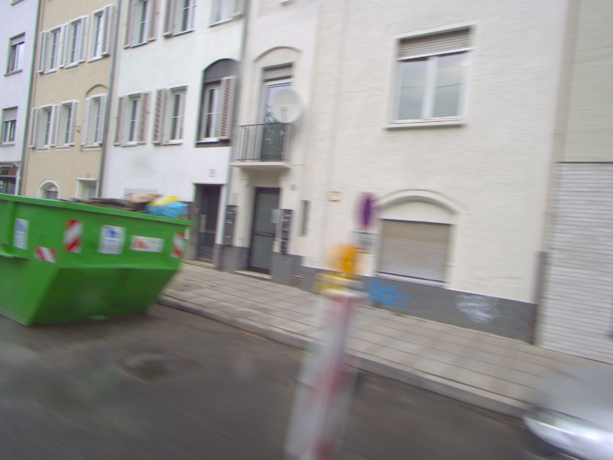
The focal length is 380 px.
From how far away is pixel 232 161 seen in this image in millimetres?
9731

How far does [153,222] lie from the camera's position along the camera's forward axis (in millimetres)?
5208

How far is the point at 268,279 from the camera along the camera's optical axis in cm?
917

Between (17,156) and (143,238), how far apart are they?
17193 mm

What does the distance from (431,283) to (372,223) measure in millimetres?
3440

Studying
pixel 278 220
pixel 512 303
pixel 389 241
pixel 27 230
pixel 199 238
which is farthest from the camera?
pixel 199 238

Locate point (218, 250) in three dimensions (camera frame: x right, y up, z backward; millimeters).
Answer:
(-2356, -527, -10285)

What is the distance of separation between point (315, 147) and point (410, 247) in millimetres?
3229

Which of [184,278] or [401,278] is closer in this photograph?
[401,278]

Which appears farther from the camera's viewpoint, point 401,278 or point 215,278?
point 215,278

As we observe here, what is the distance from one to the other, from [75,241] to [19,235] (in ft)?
2.99

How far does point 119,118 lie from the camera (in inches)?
529

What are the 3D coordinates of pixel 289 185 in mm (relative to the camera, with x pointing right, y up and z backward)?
(-391, 1026, -9147)

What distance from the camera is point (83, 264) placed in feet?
14.6

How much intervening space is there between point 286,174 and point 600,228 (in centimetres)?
628

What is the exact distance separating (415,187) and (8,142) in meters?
19.8

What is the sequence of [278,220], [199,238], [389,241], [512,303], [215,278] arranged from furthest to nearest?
[199,238]
[278,220]
[215,278]
[389,241]
[512,303]

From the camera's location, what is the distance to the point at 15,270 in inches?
185

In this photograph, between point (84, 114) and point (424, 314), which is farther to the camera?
point (84, 114)

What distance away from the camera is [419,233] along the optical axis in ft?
24.2

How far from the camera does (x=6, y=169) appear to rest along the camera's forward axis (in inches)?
770

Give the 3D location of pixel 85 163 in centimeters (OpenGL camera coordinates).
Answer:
(-821, 235, -1446)

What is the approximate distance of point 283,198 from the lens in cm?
925
